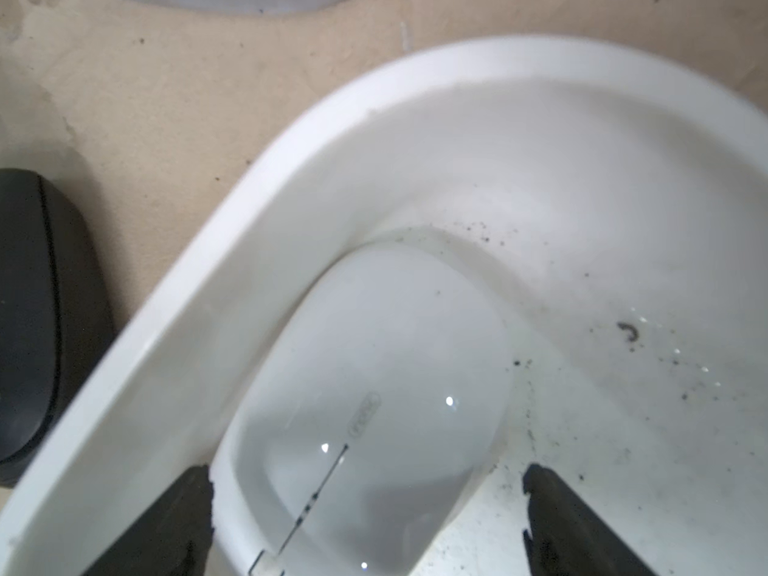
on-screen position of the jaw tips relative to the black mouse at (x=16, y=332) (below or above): below
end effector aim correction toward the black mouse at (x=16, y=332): 10.3 cm to the left and 1.8 cm up
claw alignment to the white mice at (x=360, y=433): 0.2 cm to the left and 1.2 cm up
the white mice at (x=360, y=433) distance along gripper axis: 0.6 cm
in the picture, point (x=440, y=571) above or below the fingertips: below
